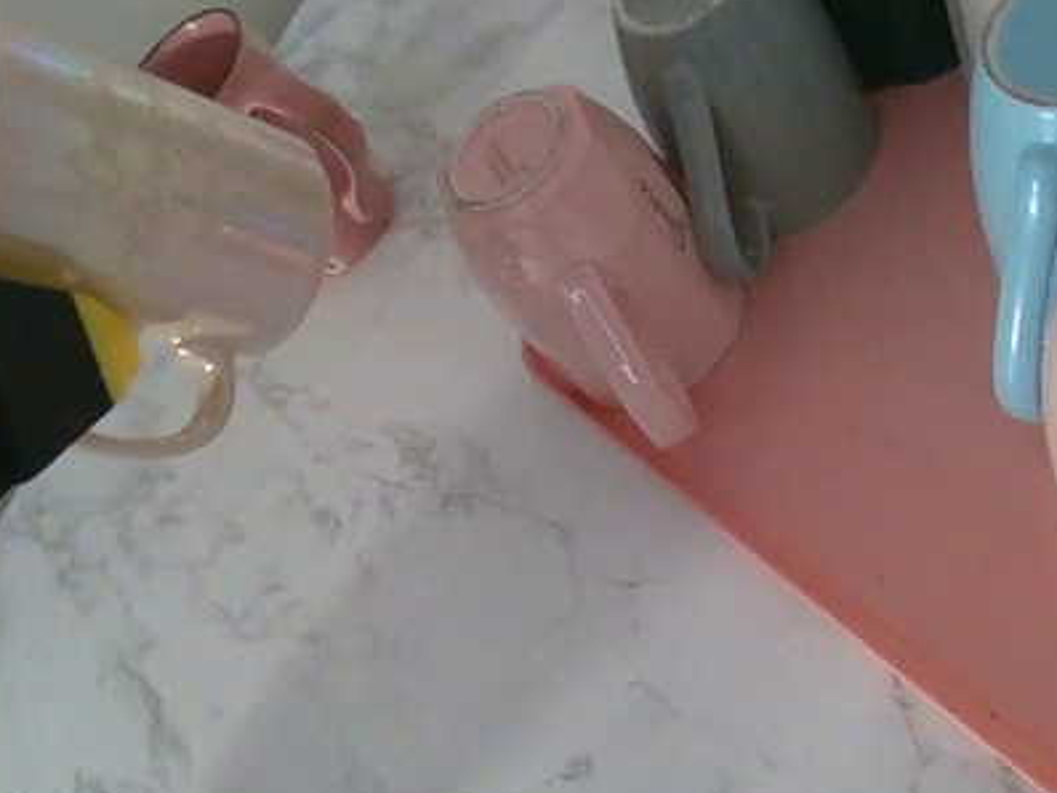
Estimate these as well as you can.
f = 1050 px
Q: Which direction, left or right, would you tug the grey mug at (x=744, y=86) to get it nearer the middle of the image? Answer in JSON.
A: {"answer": "left"}
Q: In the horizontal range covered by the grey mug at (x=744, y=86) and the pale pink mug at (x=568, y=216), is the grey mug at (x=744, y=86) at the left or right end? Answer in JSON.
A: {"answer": "right"}
